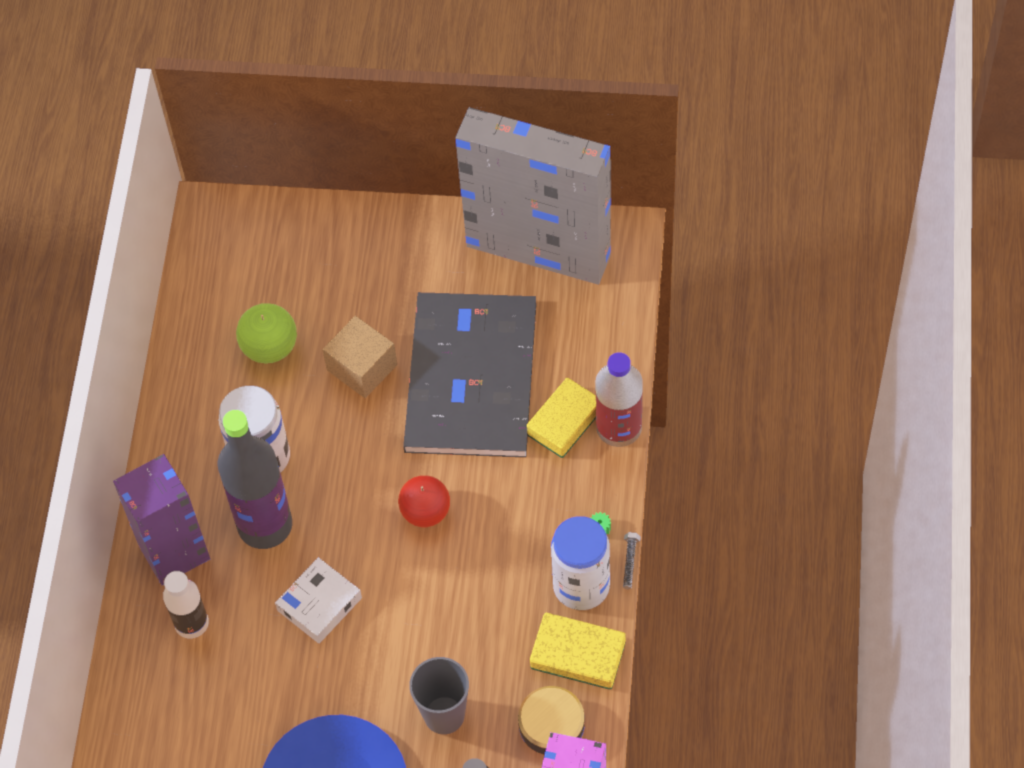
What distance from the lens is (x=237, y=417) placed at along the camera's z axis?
10.228ft

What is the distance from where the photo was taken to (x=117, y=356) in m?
3.34

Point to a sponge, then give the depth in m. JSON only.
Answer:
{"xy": [578, 651], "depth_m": 3.242}

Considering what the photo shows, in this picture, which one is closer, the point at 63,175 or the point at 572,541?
the point at 572,541

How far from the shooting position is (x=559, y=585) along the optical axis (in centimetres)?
325.7

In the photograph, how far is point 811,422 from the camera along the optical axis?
4.35 m

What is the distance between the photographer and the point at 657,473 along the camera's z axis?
169.97 inches

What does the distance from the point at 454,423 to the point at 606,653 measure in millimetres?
402

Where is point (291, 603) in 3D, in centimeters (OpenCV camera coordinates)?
(-29.1, 29.0, 329.1)

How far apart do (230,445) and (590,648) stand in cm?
53.8

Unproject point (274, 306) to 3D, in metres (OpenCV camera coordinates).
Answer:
(-0.330, -0.108, 3.464)

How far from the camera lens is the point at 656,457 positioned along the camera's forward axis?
170.56 inches

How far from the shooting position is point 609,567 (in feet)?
10.69

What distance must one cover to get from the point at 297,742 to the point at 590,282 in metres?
0.79

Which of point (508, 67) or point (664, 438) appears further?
point (508, 67)

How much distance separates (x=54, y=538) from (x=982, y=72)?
2.14 m

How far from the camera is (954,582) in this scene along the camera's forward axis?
2743 mm

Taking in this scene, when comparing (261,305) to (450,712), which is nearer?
(450,712)
